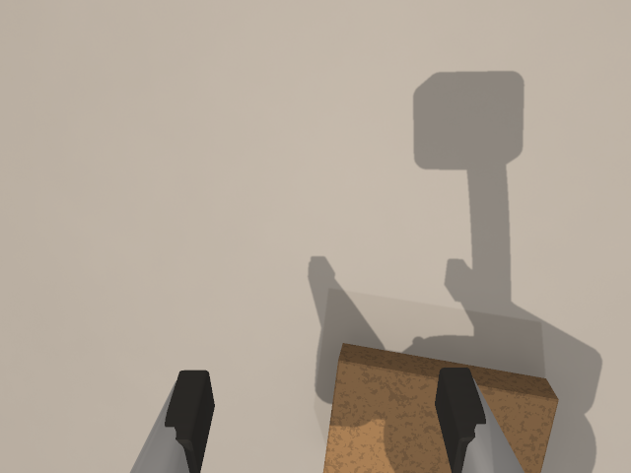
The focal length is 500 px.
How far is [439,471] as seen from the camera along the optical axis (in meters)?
0.228

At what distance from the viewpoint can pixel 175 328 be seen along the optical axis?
258 mm

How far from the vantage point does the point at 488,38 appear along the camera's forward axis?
207mm

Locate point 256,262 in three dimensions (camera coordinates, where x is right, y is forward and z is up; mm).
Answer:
(-28, 244, -13)

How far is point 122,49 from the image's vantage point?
0.233 m

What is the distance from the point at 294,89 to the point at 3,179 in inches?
6.20

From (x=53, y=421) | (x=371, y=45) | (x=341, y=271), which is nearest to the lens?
(x=371, y=45)

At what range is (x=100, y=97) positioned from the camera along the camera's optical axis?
23.9cm

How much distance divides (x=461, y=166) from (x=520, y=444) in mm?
124

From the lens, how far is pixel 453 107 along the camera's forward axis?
0.215 m

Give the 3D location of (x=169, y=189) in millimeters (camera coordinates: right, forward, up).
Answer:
(-71, 243, 23)

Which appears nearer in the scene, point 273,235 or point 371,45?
point 371,45

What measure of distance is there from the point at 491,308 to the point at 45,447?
0.256 metres

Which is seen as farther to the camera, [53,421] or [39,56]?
[53,421]

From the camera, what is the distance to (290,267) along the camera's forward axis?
24.1cm

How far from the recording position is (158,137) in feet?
0.783

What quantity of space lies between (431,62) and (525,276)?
0.336 feet

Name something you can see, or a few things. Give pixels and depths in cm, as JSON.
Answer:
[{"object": "box", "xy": [404, 416], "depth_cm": 22.5}]
